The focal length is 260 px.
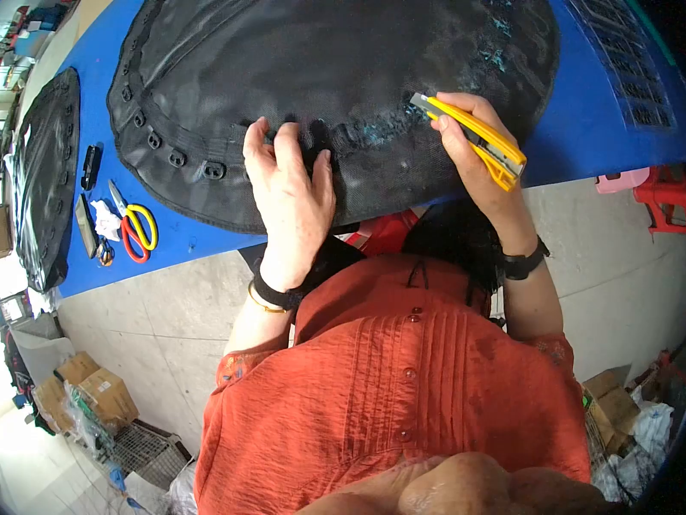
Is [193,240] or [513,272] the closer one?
[513,272]

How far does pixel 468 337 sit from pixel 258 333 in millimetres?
254

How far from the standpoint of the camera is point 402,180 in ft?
0.989

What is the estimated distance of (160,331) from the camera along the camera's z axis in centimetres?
144.4

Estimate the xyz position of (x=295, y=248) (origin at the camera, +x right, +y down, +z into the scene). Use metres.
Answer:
(-0.050, -0.010, 0.275)

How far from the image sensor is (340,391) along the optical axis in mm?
203

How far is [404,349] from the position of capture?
0.746 ft

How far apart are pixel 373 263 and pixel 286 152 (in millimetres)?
248

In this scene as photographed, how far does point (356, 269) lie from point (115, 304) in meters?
2.323

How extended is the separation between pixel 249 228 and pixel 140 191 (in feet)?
0.822

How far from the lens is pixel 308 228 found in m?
0.267

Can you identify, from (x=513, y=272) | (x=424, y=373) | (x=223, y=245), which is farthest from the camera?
(x=223, y=245)

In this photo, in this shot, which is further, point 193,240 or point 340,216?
point 193,240

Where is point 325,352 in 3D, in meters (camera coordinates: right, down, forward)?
(-0.015, 0.087, 0.233)

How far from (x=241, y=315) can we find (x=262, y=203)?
0.535 ft

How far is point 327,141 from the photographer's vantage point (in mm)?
301

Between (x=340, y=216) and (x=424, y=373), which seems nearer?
(x=424, y=373)

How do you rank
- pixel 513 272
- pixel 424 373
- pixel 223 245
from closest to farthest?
pixel 424 373 → pixel 513 272 → pixel 223 245

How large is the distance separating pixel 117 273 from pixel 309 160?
0.498 m

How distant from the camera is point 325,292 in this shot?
42.9 centimetres

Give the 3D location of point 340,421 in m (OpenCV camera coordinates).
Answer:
(0.001, 0.135, 0.187)

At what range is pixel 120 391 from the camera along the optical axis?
181.4 cm

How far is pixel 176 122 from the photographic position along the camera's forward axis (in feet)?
1.076
